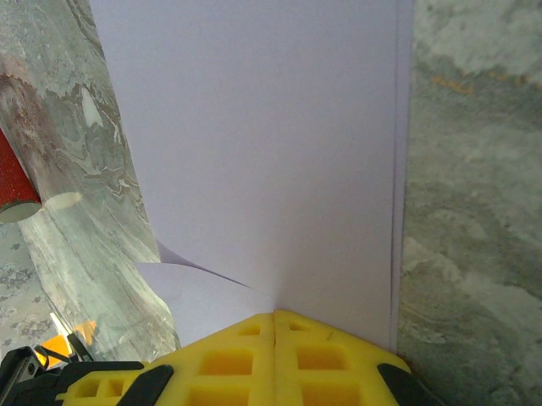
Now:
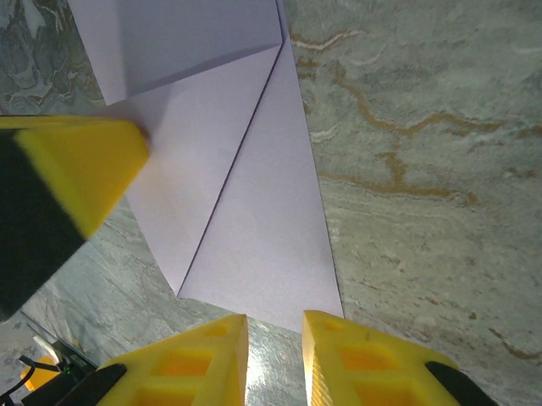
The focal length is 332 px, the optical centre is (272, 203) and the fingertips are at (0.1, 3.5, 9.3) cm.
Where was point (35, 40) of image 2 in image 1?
[90, 129]
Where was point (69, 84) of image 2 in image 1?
[120, 188]
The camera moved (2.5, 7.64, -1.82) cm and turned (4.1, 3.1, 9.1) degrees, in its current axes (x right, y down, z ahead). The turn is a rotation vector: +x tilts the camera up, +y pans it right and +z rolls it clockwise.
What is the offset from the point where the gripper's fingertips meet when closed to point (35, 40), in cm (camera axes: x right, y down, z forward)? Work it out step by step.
In image 1: (90, 129)
Lens distortion: small
Corrected for the turn = (90, 129) rotated by (-4.1, -3.1, -9.1) degrees = (60, 183)
Shift in y = 183 − 40 = 143 px
Pixels from centre = 183 − 203 = -20 px
Depth = (focal length × move down − pixels from centre × move ahead) ÷ shift = (332 × 7.64 − (-20) × (-1.82)) ÷ 143 = (2536.48 − 36.4) ÷ 143 = 2500.08 ÷ 143 = 17.5 cm
Right of the camera ≈ -12.6 cm
Down from the camera ≈ -8.7 cm
From the fingertips = (right, down, depth) − fingertips = (-12.6, -8.7, 17.5) − (0.1, 3.5, 9.3) = (-12.7, -12.2, 8.2) cm
Is that point where the fingertips would close? no
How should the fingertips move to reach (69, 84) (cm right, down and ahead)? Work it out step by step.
In image 1: (120, 188)
Lens distortion: small
Corrected for the turn = (120, 188) rotated by (-4.1, -3.1, -9.1) degrees = (99, 238)
Shift in y = 238 − 84 = 154 px
Pixels from centre = 238 − 203 = 35 px
Depth = (focal length × move down − pixels from centre × move ahead) ÷ shift = (332 × 7.64 − 35 × (-1.82)) ÷ 154 = (2536.48 − (-63.7)) ÷ 154 = 2600.18 ÷ 154 = 16.9 cm
Right of the camera ≈ -10.4 cm
Down from the camera ≈ -6.2 cm
From the fingertips = (right, down, depth) − fingertips = (-10.4, -6.2, 16.9) − (0.1, 3.5, 9.3) = (-10.5, -9.7, 7.6) cm
Is that point where the fingertips would close? no
